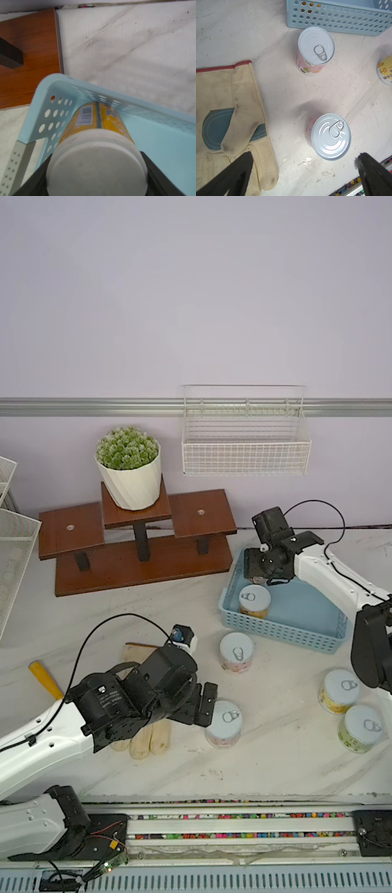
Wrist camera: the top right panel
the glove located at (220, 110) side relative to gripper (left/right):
left
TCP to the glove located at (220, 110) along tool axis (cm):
11
